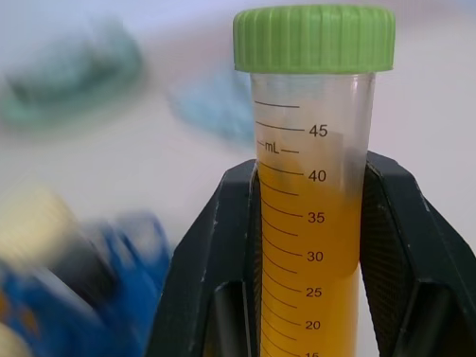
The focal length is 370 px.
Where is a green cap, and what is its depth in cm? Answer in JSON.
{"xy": [294, 39], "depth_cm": 6.7}
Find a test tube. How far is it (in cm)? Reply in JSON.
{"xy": [313, 58], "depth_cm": 6.7}
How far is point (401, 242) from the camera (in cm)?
6.3
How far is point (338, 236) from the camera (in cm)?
8.2
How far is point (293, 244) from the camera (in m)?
0.08
